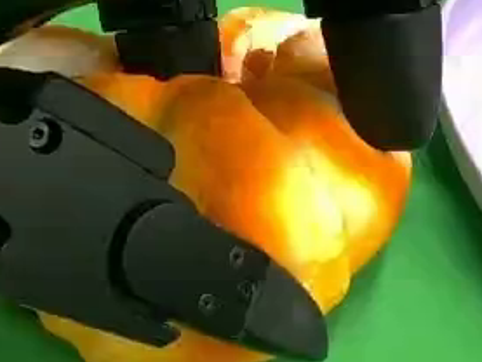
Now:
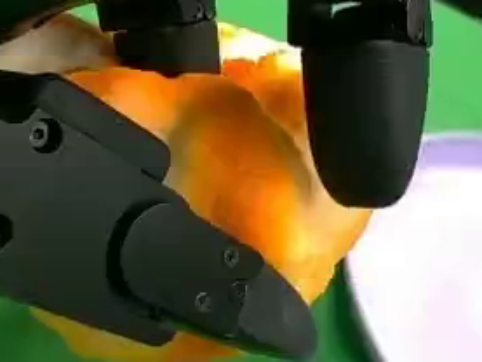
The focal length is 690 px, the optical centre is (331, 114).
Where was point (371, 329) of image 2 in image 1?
[468, 154]
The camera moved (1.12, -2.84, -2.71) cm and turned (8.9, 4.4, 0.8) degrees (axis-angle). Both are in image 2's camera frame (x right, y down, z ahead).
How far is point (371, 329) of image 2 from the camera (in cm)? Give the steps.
Match in image 1: (468, 154)
Lens distortion: small
Corrected for the turn = (468, 154) rotated by (-8.9, -4.4, -0.8) degrees = (417, 261)
Shift in y = 261 − 329 = -68 px
Pixels from centre = 261 − 114 = 147 px
Depth = (focal length × move down − pixels from centre × move ahead) ÷ shift = (690 × (-2.84) − 147 × (-2.71)) ÷ (-68) = (-1959.6 − (-398.37)) ÷ (-68) = -1561.23 ÷ (-68) = 23.0 cm
